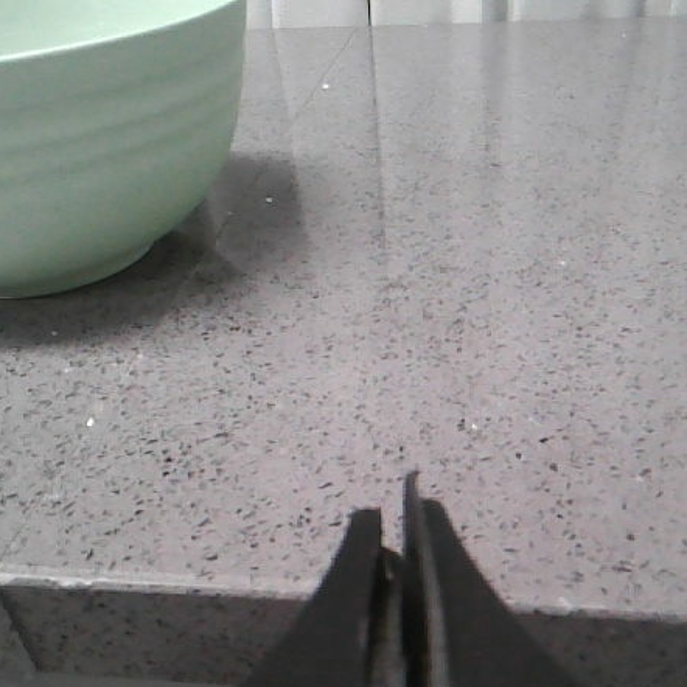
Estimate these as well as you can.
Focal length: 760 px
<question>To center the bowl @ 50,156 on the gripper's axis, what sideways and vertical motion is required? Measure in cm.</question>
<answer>Move the gripper 10.4 cm left and 4.6 cm up.</answer>
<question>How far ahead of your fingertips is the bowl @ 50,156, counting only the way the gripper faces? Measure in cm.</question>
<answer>Around 13.8 cm to go.</answer>
